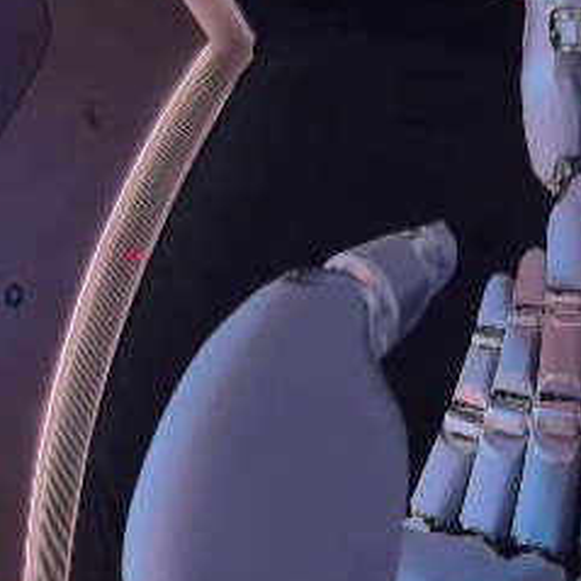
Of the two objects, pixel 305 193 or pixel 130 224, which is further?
pixel 130 224

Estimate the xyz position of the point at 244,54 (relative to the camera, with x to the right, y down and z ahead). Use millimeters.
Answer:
(-267, -898, 1504)

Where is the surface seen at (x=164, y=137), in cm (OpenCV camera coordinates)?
(-55.4, -51.5, 136.6)

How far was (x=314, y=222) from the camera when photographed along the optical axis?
0.839 metres

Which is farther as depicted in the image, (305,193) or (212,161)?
(212,161)

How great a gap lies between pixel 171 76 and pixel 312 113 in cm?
78.3

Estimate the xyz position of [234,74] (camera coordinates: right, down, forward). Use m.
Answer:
(-0.300, -0.807, 1.495)

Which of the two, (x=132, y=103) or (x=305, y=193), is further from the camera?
(x=132, y=103)

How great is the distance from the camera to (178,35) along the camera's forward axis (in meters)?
1.398

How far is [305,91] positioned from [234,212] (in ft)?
1.359

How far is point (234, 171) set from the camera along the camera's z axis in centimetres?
115.6

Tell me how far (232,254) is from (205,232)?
19.1 cm

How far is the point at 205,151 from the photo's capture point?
4.440 feet

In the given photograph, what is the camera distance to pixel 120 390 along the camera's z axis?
1.167m

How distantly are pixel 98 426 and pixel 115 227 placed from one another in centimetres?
60.5

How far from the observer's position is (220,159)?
4.110 feet

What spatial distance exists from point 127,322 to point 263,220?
0.693m

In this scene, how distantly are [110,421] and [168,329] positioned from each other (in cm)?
39.8

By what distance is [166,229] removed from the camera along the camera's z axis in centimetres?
131.5

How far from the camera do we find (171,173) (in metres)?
1.391

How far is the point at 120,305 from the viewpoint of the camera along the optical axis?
4.200 ft
